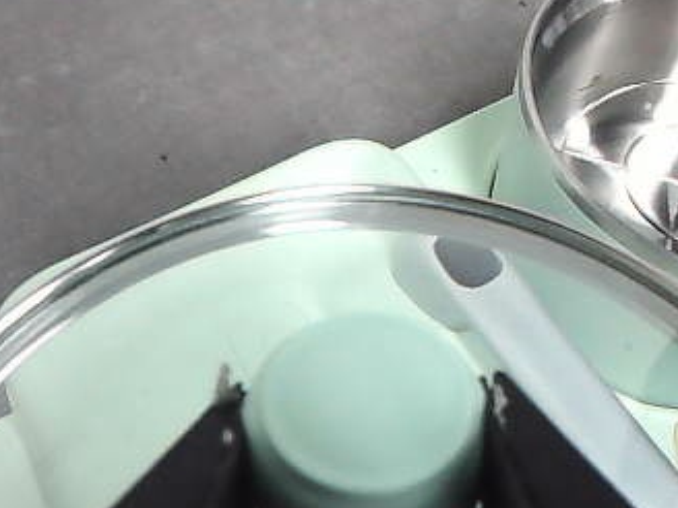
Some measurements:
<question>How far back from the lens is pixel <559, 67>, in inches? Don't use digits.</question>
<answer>thirteen inches</answer>
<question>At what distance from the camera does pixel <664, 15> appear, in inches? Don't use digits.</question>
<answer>fourteen inches</answer>
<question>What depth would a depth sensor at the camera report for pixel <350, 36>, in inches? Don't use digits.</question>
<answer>twenty inches</answer>
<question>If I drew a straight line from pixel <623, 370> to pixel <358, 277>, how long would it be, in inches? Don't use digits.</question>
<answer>four inches</answer>
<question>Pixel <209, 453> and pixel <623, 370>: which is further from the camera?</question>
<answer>pixel <623, 370></answer>
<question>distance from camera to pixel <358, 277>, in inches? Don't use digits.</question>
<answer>thirteen inches</answer>
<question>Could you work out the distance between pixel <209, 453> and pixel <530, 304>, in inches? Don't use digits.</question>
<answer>eight inches</answer>
